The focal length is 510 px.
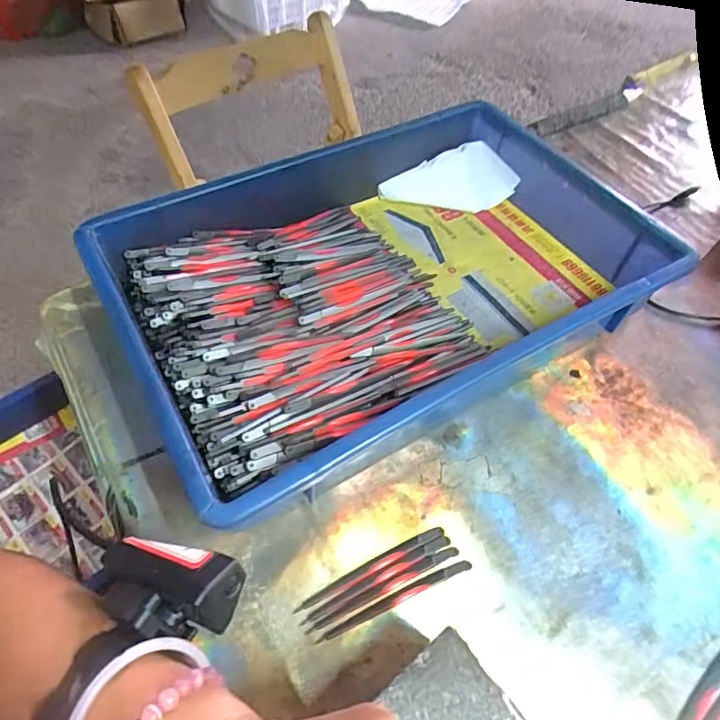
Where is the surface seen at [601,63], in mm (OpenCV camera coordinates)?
(978, -1199, 2076)

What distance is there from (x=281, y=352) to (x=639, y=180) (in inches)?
19.58

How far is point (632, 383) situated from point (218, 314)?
34.5 centimetres

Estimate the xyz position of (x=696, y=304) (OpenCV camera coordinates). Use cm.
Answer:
(32.2, -5.4, 49.1)

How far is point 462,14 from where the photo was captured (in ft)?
7.442

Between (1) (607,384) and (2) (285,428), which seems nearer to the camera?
(2) (285,428)

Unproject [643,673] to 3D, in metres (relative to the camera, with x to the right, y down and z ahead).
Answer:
(0.170, 0.187, 0.306)

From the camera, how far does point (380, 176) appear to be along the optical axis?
534mm

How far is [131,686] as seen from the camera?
21.5 cm

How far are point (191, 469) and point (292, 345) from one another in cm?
12.6

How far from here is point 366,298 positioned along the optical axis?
16.84 inches

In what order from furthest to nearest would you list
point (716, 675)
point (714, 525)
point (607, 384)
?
point (607, 384), point (714, 525), point (716, 675)

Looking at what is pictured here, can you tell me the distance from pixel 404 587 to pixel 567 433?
0.173m

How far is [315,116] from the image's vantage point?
169.4cm

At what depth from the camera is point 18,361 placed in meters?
1.082

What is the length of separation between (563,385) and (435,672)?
25.5cm

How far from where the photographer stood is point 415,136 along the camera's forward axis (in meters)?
0.523

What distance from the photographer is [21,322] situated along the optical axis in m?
1.140

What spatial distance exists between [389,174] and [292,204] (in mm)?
110

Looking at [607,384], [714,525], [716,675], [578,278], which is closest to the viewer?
[716,675]

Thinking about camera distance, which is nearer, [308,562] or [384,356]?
[308,562]

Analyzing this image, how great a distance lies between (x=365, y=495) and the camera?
14.45 inches

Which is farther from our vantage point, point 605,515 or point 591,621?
point 605,515
